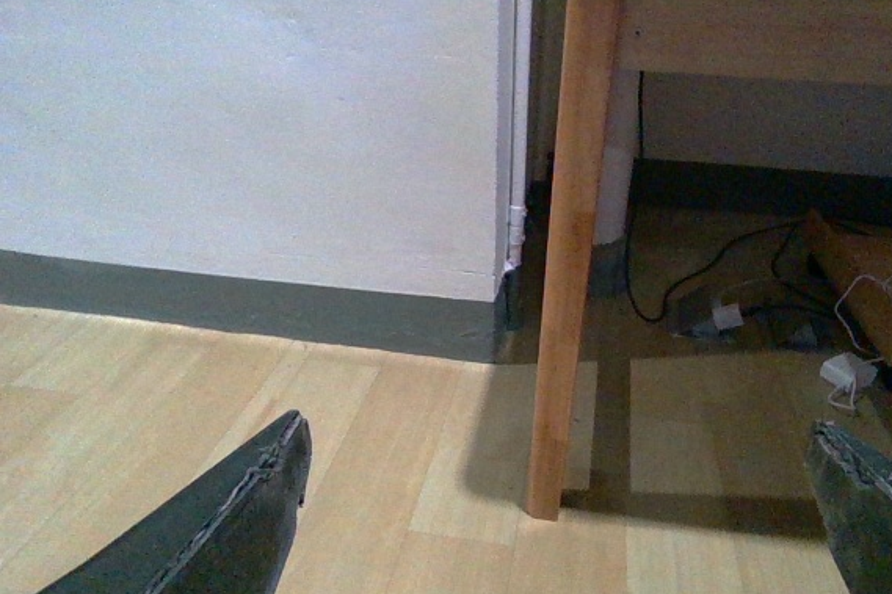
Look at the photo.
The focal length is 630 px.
Operator: Relative to my gripper, is the desk leg near (572,206) on the left or the right?
Robot: Right
Operator: how far ahead of the gripper tips is the desk leg near (572,206) along its axis
Measure in centimetres.
Robot: 40.1 centimetres
